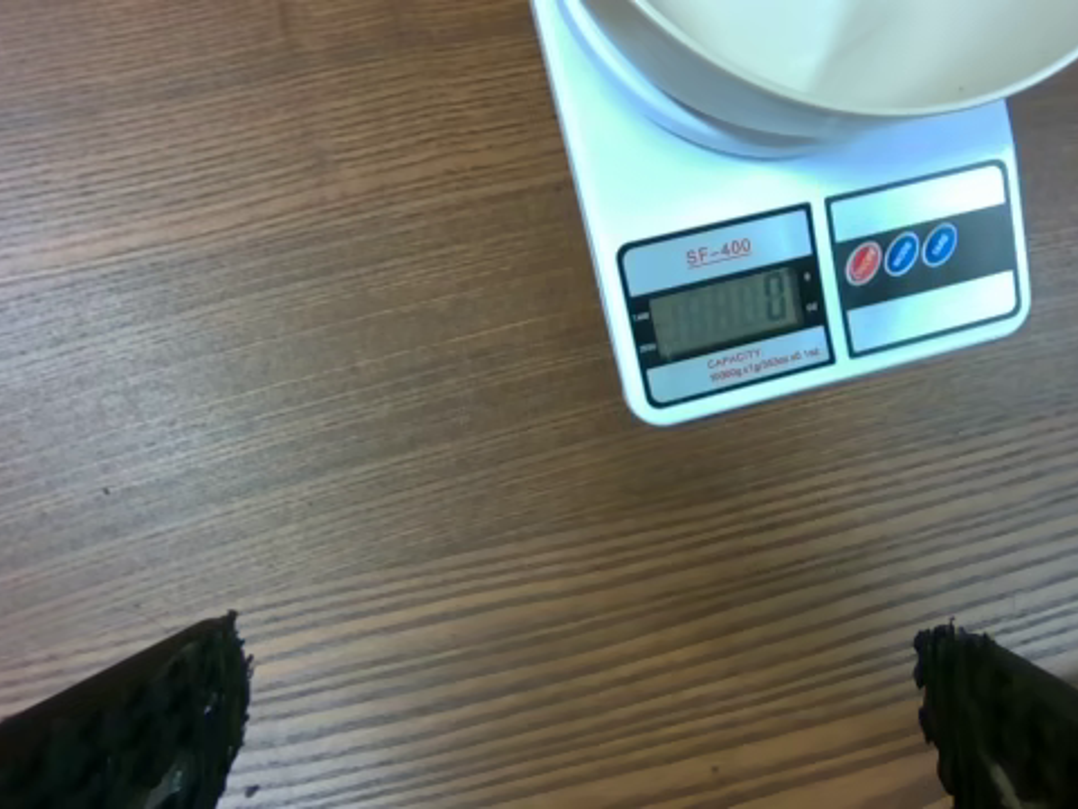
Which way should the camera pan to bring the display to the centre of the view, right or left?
right
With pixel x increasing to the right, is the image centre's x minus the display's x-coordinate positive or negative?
negative
